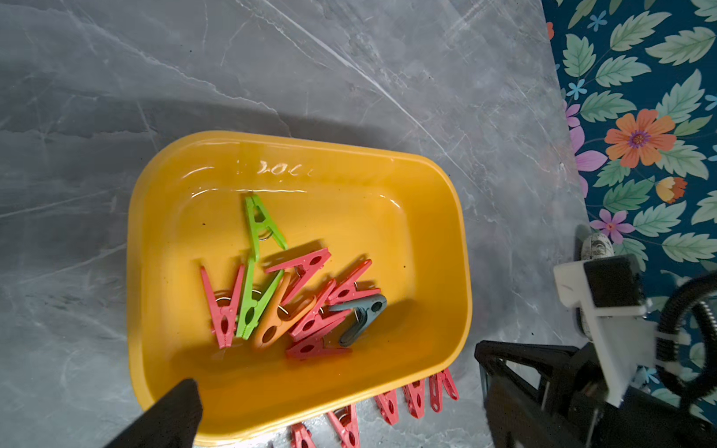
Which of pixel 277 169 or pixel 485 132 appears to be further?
pixel 485 132

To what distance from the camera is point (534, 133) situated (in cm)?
47.7

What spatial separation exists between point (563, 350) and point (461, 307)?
0.08 meters

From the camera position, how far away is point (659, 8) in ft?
1.53

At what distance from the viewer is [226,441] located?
0.15 meters

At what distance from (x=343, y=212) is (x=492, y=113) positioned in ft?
0.94

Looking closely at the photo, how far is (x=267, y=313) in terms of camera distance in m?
0.22

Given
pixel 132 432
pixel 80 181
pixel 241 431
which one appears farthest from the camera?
pixel 80 181

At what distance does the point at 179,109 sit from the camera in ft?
0.73

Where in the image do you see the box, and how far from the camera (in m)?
[306, 145], 0.198 m

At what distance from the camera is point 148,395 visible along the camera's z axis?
0.453ft

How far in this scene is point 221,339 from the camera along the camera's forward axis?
0.671 feet

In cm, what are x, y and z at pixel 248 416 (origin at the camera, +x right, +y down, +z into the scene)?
(-6.3, 10.4, 16.7)

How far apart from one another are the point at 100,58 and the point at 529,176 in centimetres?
50.7

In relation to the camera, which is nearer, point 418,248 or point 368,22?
point 418,248

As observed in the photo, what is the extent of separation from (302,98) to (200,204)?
0.13m

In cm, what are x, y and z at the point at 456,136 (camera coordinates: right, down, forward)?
(12.5, -10.5, 38.3)

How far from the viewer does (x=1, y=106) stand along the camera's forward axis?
174mm
